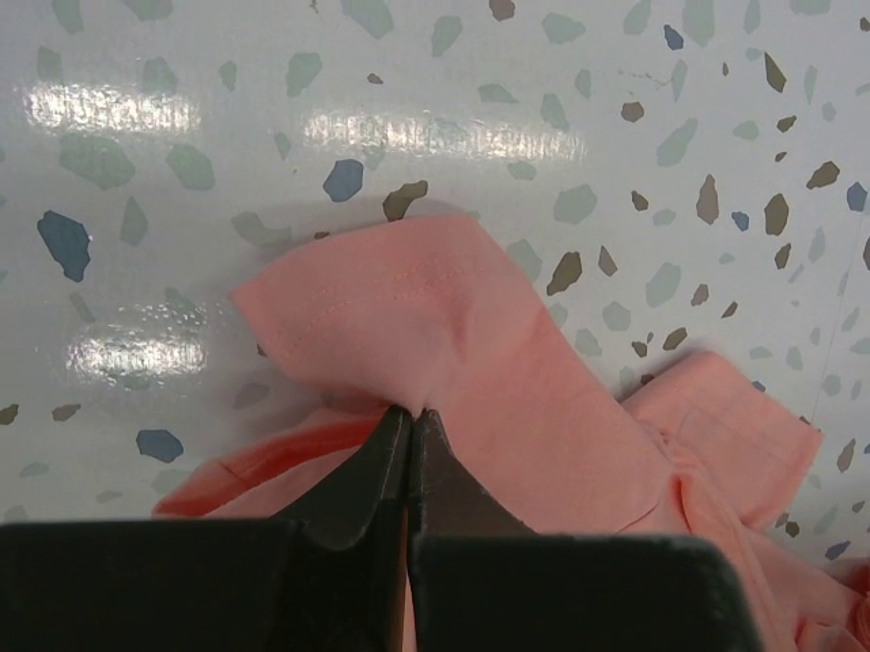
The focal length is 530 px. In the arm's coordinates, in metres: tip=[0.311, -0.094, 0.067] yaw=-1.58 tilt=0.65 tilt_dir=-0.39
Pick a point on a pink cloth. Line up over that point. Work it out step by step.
Pink cloth: pixel (412, 313)
Where the gripper would land: (378, 358)
Offset right in the picture ≈ 0.009 m
Offset up in the picture ≈ 0.021 m
Picture right, in the arm's axes = (cos(yaw), sin(yaw)) = (cos(-1.58), sin(-1.58)) = (-0.009, -1.000)
Picture up, in the arm's axes = (-sin(yaw), cos(yaw)) = (1.000, -0.009)
Move = offset right × picture right + offset up × picture up = 0.009 × (-0.009, -1.000) + 0.021 × (1.000, -0.009) = (0.021, -0.009) m
New position = tip + move = (0.311, -0.094) + (0.021, -0.009) = (0.332, -0.103) m
Distance to move = √(0.021² + (-0.009)²) = 0.023 m
Already lined up (within 0.02 m)? 0.023 ≥ 0.02, so no
